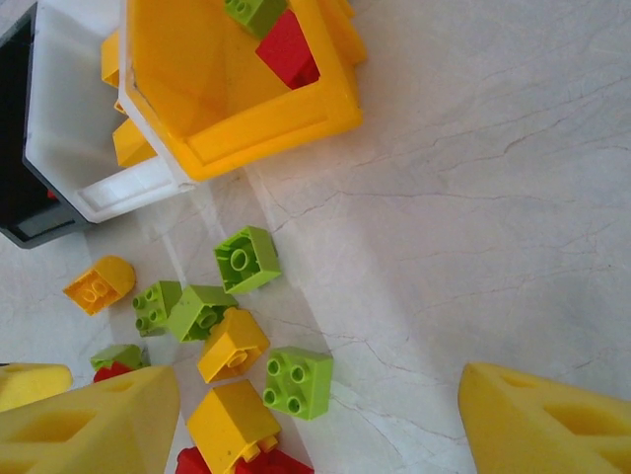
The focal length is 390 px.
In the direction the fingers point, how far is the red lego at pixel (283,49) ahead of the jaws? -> About 7.1 in.
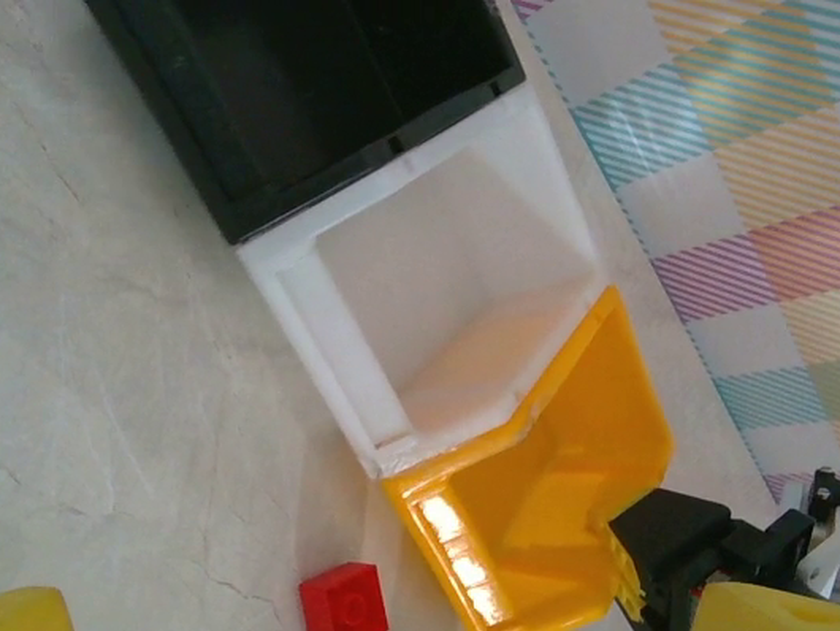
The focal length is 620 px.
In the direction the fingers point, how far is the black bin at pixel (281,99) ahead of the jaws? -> About 10.8 in.
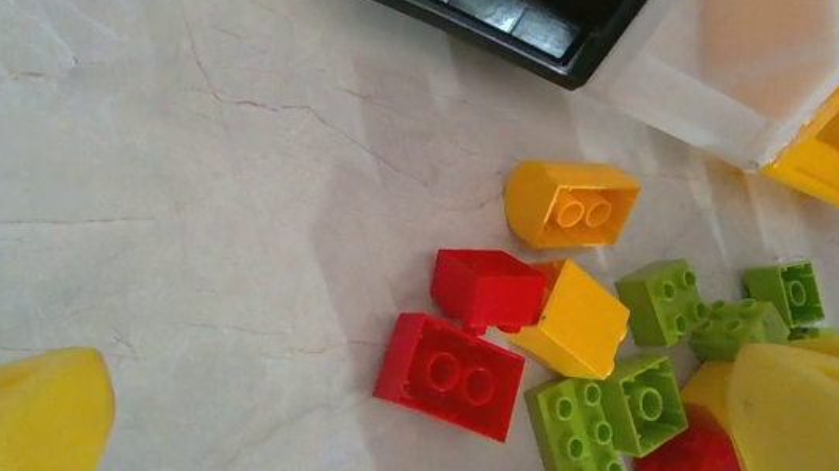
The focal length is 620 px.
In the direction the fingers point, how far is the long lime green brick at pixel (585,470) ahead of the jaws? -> About 3.8 in.
